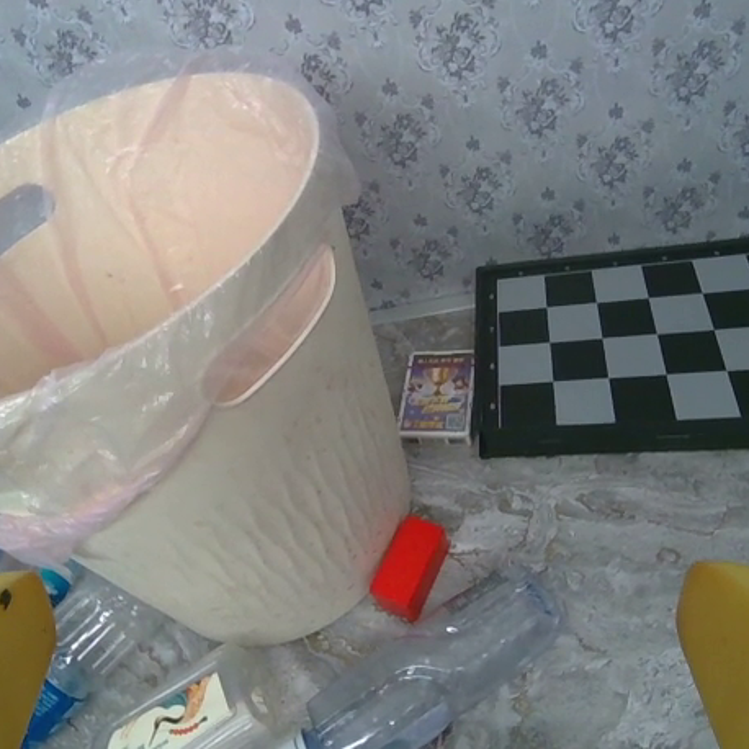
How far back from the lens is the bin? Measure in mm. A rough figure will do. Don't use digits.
Two hundred thirty millimetres

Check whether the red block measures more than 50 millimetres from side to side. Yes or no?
No

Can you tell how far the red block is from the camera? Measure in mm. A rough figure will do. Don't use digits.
Four hundred twenty-seven millimetres

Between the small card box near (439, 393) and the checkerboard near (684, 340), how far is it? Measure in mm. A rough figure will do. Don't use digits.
One hundred ninety millimetres

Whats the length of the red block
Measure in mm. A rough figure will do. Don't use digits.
Sixty-six millimetres

